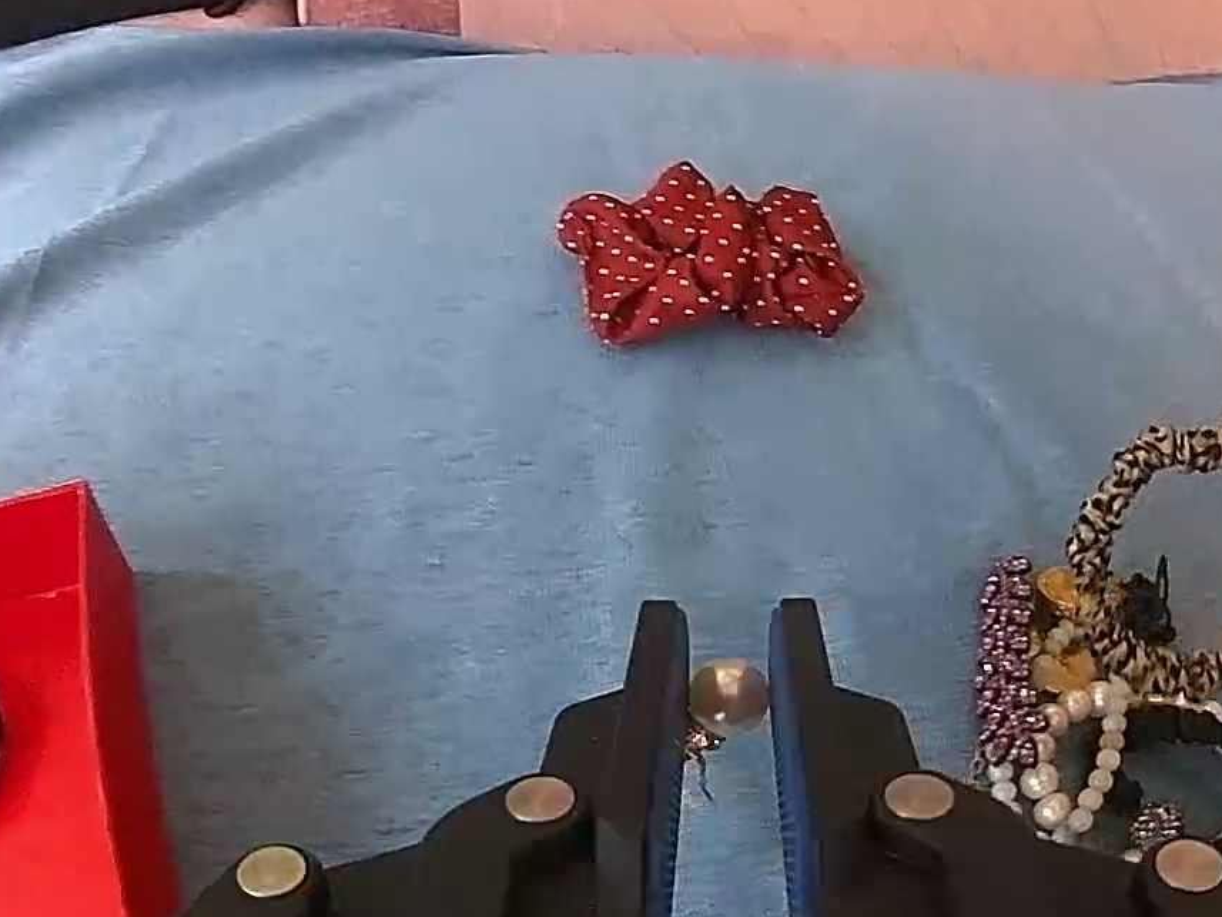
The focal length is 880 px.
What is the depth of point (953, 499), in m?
0.254
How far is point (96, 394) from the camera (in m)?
0.227
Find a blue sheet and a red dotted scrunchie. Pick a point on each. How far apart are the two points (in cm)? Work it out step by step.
Blue sheet: pixel (311, 334), depth ≈ 26.3 cm
Red dotted scrunchie: pixel (717, 270), depth ≈ 26.9 cm
Gap in the image plane ≈ 13.5 cm
Depth gap = 26.9 - 26.3 = 0.6 cm
Total distance = √(gap in the image plane² + depth gap²) = √(13.5² + 0.6²) = 13.5 cm
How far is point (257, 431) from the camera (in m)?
0.231
